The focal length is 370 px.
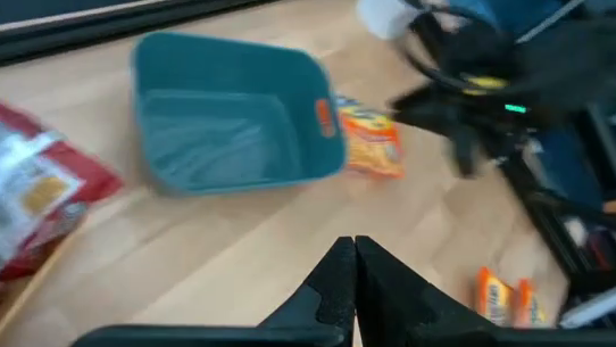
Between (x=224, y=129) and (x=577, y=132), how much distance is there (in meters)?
0.994

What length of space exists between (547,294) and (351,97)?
0.527 m

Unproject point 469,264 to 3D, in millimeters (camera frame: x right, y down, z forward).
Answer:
(259, 145, 575)

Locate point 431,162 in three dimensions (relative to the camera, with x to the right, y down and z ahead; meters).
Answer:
(0.205, -0.019, 0.606)

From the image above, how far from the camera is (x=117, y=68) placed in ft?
1.239

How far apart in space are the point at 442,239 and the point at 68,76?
1.695 feet

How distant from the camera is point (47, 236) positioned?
0.255 metres

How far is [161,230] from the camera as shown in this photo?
0.349 metres

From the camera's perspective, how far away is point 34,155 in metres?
0.224

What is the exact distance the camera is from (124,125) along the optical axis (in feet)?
1.191

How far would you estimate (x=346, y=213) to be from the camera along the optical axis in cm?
47.4

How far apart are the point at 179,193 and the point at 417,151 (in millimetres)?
385

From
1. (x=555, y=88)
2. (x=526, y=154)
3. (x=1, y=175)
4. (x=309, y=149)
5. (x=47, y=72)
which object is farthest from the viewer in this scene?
(x=526, y=154)

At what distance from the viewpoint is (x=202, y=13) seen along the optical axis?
0.448 m

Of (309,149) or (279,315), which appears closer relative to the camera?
(279,315)

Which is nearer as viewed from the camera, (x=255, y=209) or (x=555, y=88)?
(x=555, y=88)

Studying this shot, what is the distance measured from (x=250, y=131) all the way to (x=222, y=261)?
0.503ft

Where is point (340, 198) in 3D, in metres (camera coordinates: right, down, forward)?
(0.042, 0.033, 0.477)

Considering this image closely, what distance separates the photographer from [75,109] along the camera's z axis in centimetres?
34.4

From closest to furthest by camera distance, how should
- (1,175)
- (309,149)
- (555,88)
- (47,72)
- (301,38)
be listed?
(1,175) → (555,88) → (47,72) → (309,149) → (301,38)

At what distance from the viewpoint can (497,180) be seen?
699 millimetres

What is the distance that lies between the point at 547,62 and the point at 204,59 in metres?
0.309
